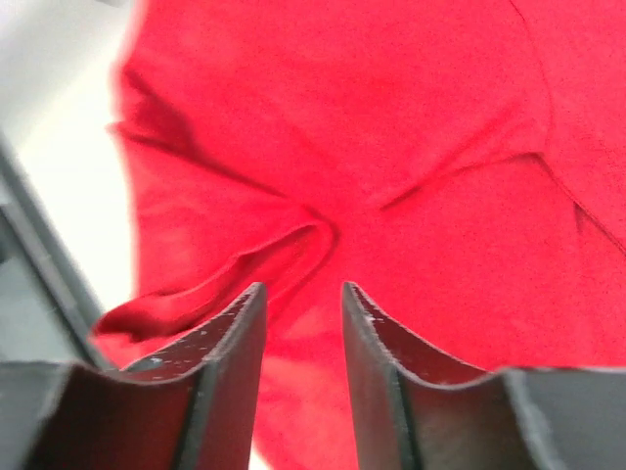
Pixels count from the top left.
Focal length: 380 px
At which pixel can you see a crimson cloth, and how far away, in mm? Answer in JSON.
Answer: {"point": [440, 147], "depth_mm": 206}
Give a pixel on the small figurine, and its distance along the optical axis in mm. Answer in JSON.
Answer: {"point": null, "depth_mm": null}
